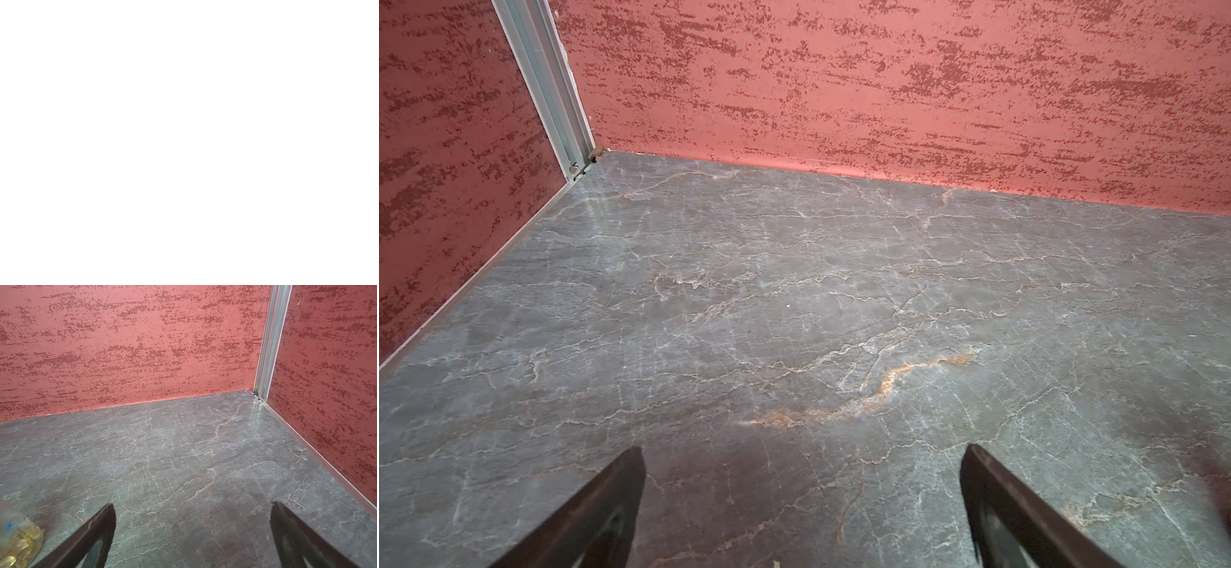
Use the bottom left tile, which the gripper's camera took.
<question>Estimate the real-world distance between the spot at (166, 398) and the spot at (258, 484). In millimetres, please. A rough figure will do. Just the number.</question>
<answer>338</answer>
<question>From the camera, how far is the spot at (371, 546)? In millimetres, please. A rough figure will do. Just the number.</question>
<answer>171</answer>
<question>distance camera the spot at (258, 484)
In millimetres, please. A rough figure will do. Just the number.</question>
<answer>236</answer>
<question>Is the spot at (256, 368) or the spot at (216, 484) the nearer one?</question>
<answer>spot at (216, 484)</answer>
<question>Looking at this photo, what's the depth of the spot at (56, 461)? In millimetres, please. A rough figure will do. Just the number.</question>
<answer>301</answer>
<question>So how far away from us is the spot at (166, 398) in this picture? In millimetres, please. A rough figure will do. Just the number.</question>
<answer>479</answer>
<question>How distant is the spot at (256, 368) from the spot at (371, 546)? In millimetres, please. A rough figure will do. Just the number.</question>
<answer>412</answer>
